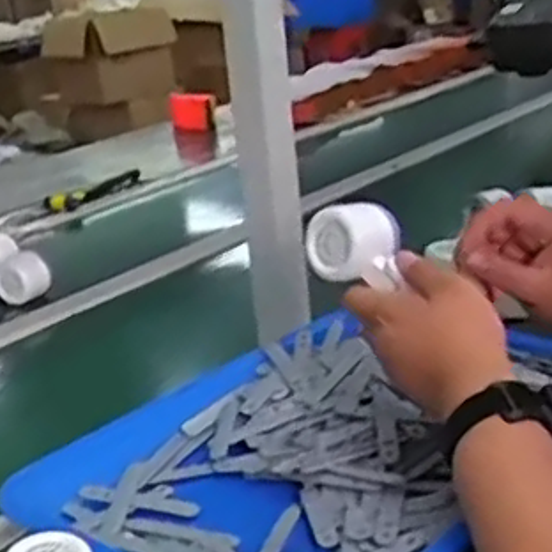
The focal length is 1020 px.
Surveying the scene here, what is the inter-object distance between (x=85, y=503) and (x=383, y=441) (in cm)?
23.5

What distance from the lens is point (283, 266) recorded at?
3.350ft

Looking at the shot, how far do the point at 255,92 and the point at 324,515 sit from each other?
1.332ft

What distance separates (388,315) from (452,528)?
0.519 feet

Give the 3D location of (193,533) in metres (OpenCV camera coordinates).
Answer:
(-0.059, 0.185, 0.728)

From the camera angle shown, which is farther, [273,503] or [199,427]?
[199,427]

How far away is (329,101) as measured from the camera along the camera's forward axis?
287.0 cm

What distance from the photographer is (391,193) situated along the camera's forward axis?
277.5 centimetres

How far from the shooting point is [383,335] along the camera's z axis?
746 millimetres

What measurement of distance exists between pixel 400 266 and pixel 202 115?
1.598 meters

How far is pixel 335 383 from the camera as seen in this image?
0.891 metres

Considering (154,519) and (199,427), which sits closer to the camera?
(154,519)

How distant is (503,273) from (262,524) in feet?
0.880

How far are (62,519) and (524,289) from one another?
40.5cm

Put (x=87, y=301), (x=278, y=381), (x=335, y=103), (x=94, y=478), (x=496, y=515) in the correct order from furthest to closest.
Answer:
(x=335, y=103), (x=87, y=301), (x=278, y=381), (x=94, y=478), (x=496, y=515)

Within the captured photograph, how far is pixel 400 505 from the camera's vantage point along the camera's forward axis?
0.725m

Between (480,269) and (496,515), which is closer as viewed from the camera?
(496,515)

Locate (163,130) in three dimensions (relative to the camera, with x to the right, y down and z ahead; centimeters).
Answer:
(-28.4, -36.8, 261.4)

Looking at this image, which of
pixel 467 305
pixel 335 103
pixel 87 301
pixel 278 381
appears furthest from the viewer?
pixel 335 103

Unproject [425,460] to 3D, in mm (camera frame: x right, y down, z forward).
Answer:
(112, 138, 758)

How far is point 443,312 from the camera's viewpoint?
71.8 cm

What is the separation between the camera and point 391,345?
744mm

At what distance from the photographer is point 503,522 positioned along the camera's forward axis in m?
0.586
